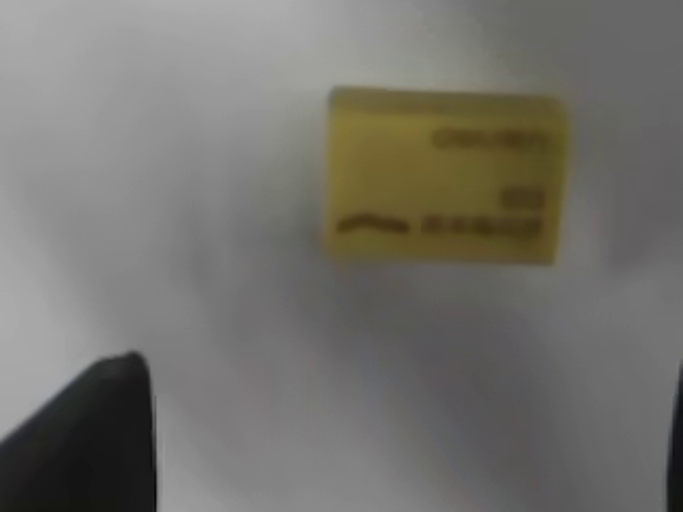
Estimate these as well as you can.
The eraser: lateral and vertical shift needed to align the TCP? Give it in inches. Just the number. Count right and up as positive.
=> 0.1, 0.9
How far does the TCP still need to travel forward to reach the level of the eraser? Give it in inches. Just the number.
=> 1.1
